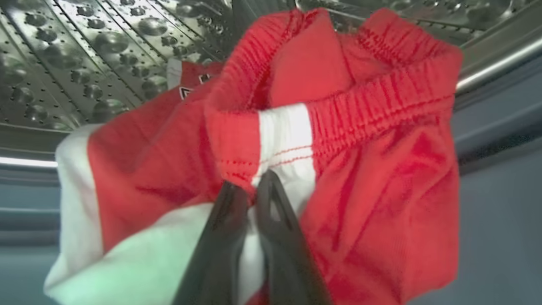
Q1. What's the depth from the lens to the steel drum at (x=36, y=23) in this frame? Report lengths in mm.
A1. 237 millimeters.

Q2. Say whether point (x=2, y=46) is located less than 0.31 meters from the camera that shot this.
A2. Yes.

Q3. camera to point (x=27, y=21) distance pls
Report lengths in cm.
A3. 23.3 centimeters.

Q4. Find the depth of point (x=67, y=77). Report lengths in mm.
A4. 231 millimeters.

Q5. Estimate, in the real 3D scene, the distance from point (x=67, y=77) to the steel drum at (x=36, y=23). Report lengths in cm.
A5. 5.3 centimeters.

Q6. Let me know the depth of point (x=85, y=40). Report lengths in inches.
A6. 9.9 inches.

